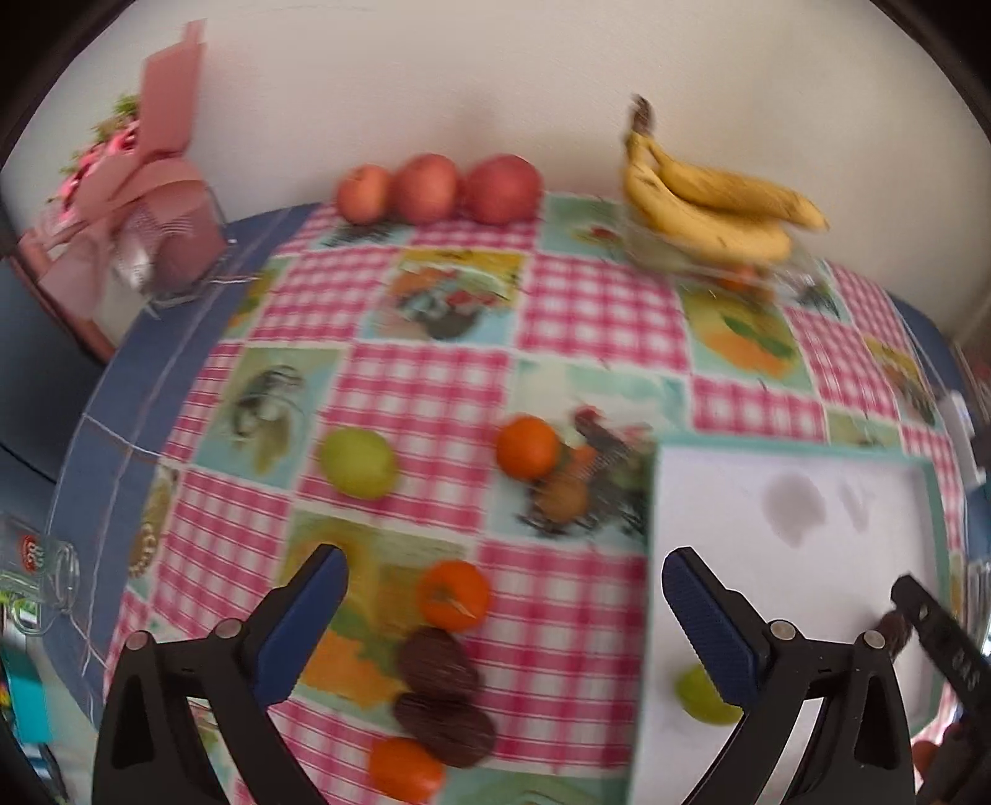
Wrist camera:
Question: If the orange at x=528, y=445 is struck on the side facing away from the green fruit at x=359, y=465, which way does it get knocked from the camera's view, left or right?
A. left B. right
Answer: A

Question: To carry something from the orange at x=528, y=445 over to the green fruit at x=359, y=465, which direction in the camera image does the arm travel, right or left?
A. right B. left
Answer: B

